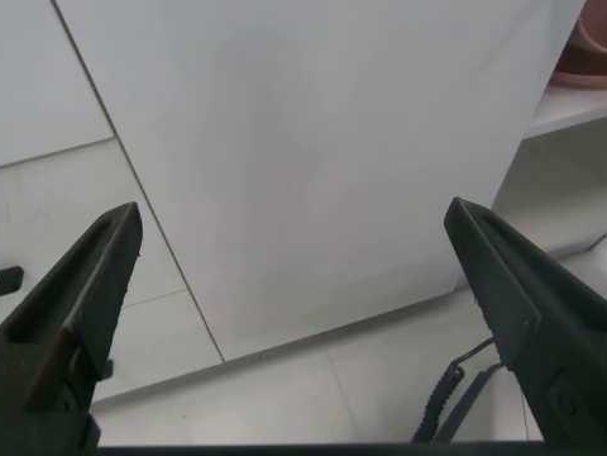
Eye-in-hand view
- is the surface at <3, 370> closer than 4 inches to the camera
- yes
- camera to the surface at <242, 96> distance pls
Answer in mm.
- I'd estimate 318 millimetres.
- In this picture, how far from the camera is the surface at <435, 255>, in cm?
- Roughly 62 centimetres from the viewpoint.
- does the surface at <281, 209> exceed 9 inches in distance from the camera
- yes
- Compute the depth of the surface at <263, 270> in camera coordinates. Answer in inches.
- Around 20 inches.
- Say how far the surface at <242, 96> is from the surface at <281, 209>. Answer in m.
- I get 0.14 metres.
